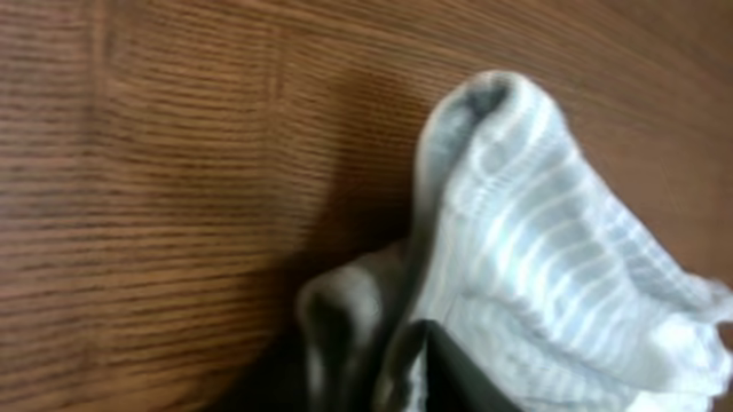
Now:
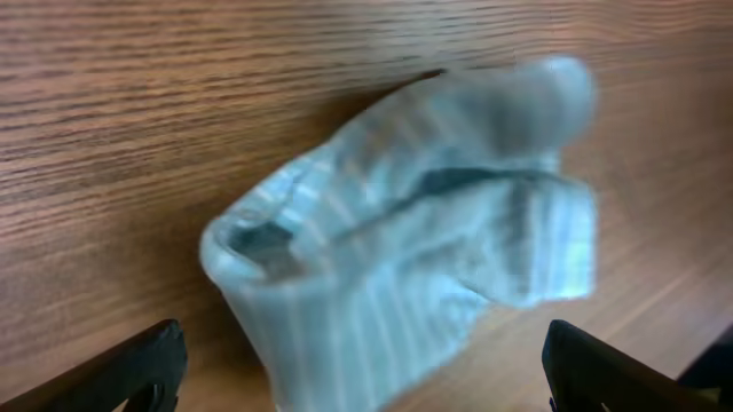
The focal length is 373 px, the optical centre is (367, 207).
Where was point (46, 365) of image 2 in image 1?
out of view
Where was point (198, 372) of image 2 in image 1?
out of view
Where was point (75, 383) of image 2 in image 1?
on the gripper
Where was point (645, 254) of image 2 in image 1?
out of view
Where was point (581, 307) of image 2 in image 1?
out of view
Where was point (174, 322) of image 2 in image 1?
on the gripper
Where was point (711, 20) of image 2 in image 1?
out of view
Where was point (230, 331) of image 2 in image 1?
out of view
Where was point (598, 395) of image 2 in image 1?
on the gripper
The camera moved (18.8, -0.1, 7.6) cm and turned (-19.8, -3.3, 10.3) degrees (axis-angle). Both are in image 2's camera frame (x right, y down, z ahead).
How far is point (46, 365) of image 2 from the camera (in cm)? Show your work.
In image 1: out of view, so can't triangulate
Depth ≈ 10.9 cm
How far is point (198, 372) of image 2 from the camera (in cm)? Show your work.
In image 1: out of view, so can't triangulate
Depth ≈ 13.4 cm
